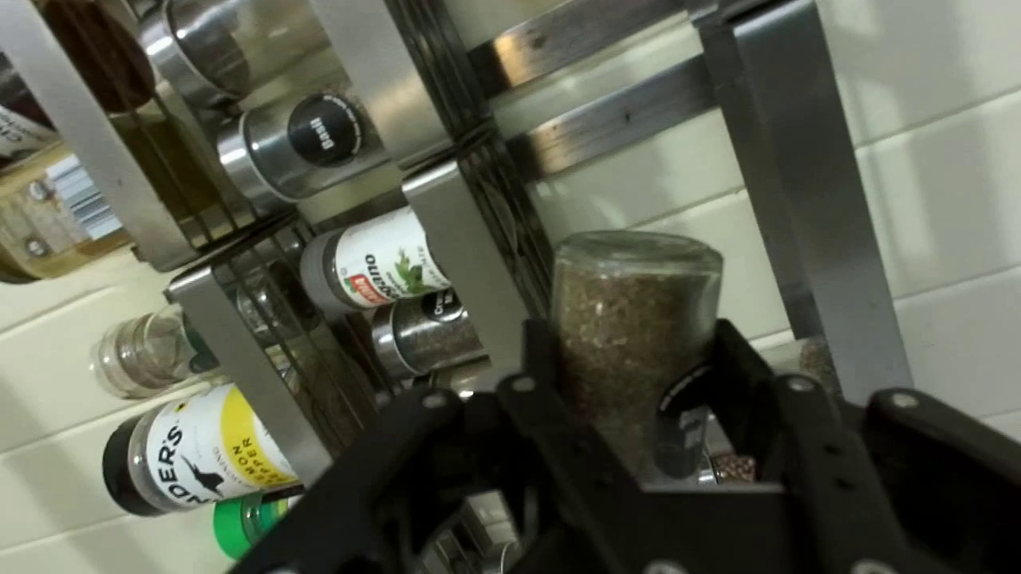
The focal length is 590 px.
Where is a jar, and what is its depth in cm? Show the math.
Position in the image: (630, 319)
Endpoints: (561, 343), (702, 360)
Apparent size = sqrt((702 - 561)^2 + (360 - 343)^2) = 142 px
Physical size ≈ 3.4 cm
Distance from the camera = focal length * physical size / apparent size = 590 * 3.4 / 142 = 14.1 cm
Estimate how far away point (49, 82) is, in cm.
24.2
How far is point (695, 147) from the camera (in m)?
0.28
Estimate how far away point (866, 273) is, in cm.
21.0
